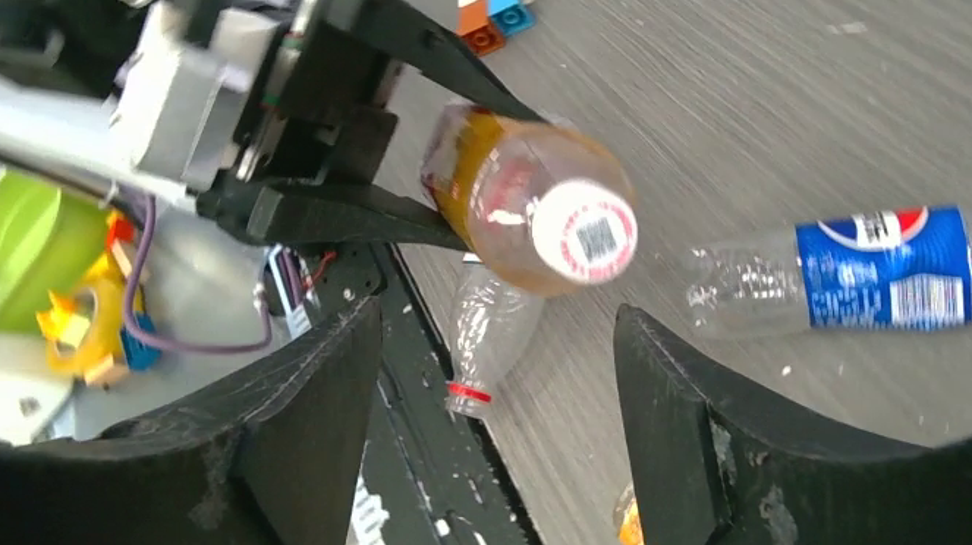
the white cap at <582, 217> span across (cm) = 3
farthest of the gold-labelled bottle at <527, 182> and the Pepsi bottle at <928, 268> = Pepsi bottle
